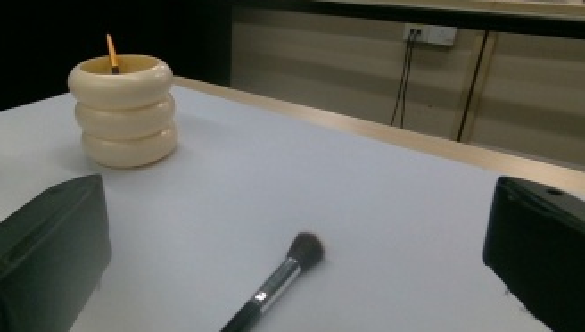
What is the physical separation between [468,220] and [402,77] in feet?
4.18

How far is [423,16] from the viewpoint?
1.08 metres

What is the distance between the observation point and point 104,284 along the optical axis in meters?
0.25

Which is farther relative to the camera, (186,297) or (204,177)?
(204,177)

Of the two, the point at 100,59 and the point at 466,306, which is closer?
the point at 466,306

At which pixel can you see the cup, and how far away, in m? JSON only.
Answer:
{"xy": [123, 109], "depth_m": 0.359}

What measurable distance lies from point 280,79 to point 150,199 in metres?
1.50

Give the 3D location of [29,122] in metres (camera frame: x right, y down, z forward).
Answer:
(-0.349, -0.058, 0.484)

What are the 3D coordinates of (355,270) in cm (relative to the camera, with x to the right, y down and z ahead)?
(4.5, 7.5, 28.3)

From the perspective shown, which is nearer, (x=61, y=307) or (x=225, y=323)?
(x=61, y=307)

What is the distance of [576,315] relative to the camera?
7.3cm

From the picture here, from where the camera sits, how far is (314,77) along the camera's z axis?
1699mm

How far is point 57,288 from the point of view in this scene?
64 millimetres

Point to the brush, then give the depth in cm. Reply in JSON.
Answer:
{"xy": [261, 300], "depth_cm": 24.1}

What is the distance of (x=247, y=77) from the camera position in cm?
185.9

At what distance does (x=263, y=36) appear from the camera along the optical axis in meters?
1.73

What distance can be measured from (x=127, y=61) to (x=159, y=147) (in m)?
0.10

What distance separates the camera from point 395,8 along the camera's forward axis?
3.556 feet

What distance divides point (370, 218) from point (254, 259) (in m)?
0.11
